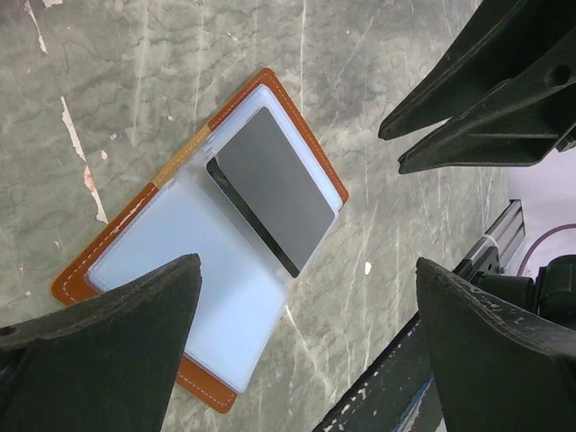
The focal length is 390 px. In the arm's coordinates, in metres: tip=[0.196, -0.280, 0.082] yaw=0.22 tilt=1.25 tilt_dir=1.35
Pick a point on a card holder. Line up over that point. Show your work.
Card holder: pixel (182, 218)
Spot straight below the gripper: (213, 265)
Offset right in the image ≈ -0.018 m
Offset up in the image ≈ 0.020 m
Image right, in the arm's axes = (cos(yaw), sin(yaw)) = (cos(0.22), sin(0.22)) = (0.976, 0.218)
Image up, in the arm's axes = (-sin(yaw), cos(yaw)) = (-0.218, 0.976)
Move = offset right * image right + offset up * image up = -0.018 * (0.976, 0.218) + 0.020 * (-0.218, 0.976) = (-0.022, 0.016) m
Target = tip + move = (0.196, -0.280) + (-0.022, 0.016) = (0.174, -0.264) m
Distance to move = sqrt((-0.022)^2 + 0.016^2) = 0.027 m
Lined up before moving (within 0.02 m)? 0.027 >= 0.02, so no
